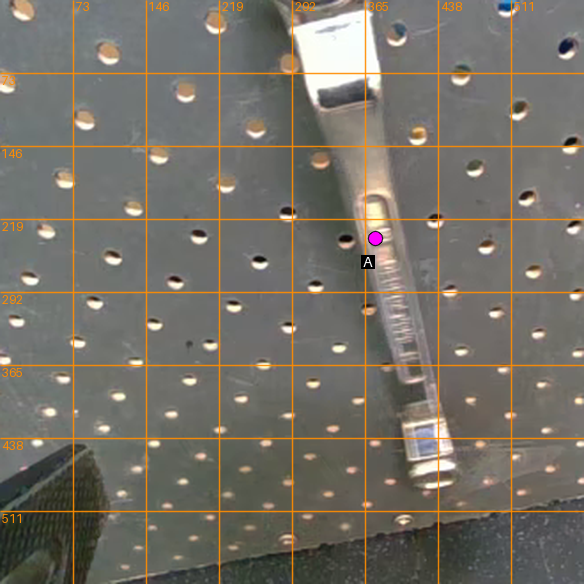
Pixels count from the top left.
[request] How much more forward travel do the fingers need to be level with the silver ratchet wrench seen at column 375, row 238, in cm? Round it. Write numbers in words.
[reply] Seven centimetres
